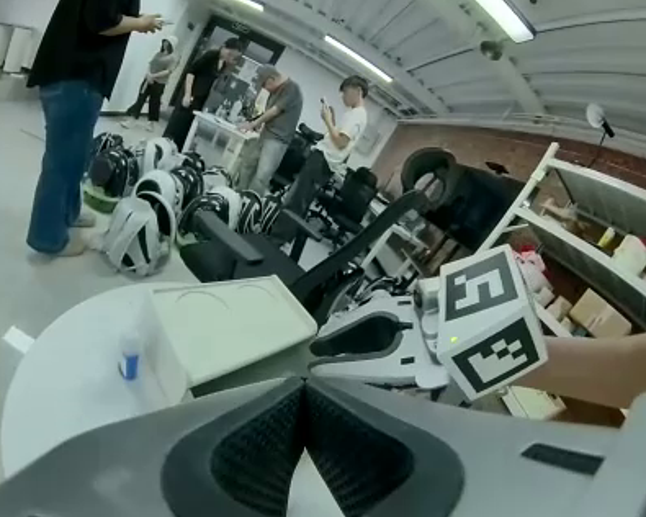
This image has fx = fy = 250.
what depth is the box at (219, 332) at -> 291 mm
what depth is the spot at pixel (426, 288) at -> 198 mm
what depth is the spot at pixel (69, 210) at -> 782 mm
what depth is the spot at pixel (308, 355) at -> 420 mm
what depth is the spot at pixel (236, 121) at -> 2762 mm
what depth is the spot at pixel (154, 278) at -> 1120 mm
